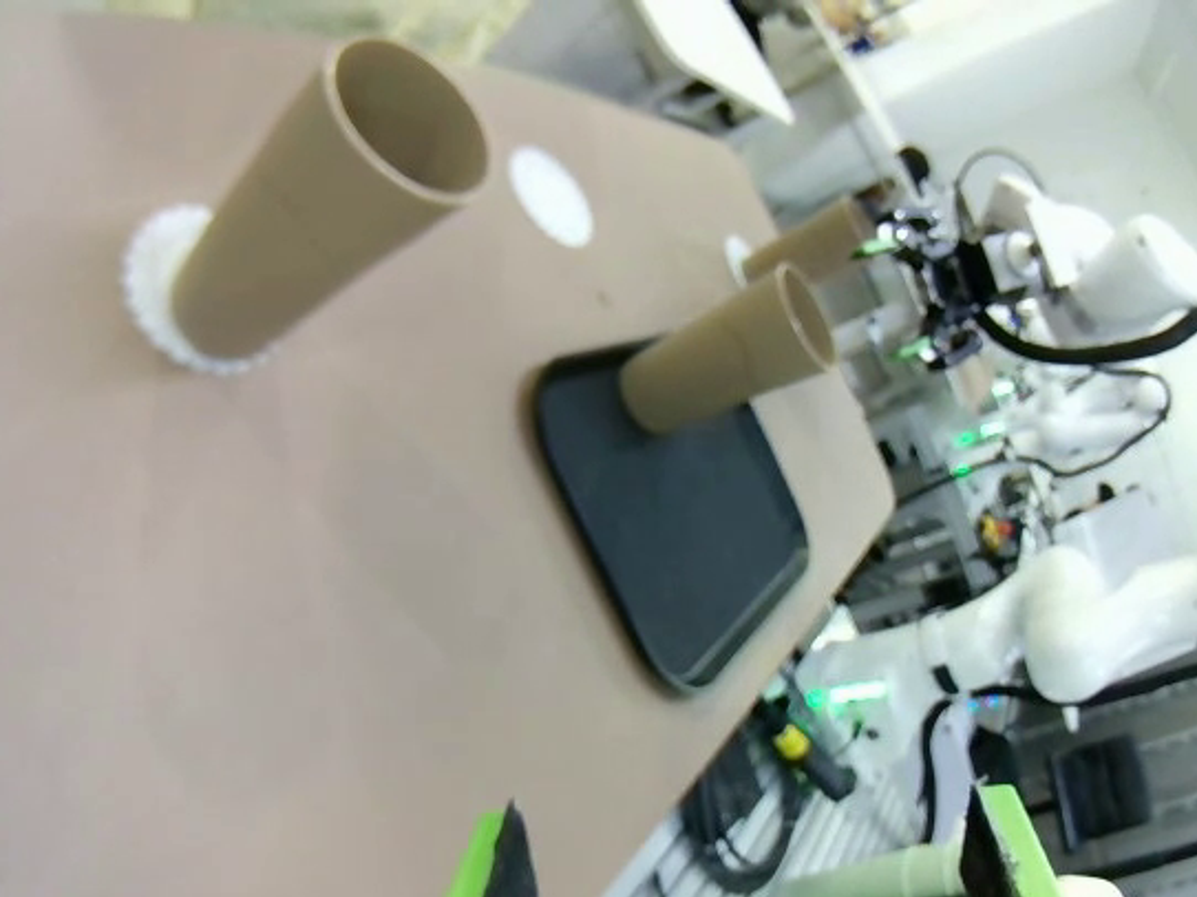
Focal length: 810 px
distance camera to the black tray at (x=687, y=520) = 658 millimetres
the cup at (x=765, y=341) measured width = 69 millimetres
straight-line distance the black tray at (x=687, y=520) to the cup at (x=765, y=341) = 171 millimetres
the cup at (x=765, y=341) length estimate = 170 millimetres
